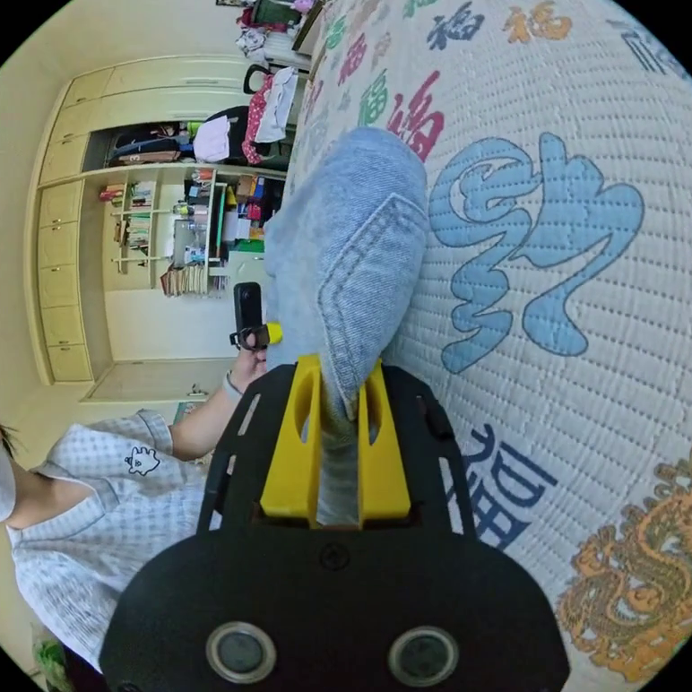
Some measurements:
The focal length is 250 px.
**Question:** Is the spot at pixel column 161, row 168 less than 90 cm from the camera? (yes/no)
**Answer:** no

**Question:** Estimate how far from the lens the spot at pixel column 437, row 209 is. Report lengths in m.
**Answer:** roughly 0.235 m

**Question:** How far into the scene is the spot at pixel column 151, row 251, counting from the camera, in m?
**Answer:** roughly 2.736 m

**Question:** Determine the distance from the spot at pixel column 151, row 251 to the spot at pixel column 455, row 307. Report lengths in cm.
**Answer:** roughly 396.3 cm

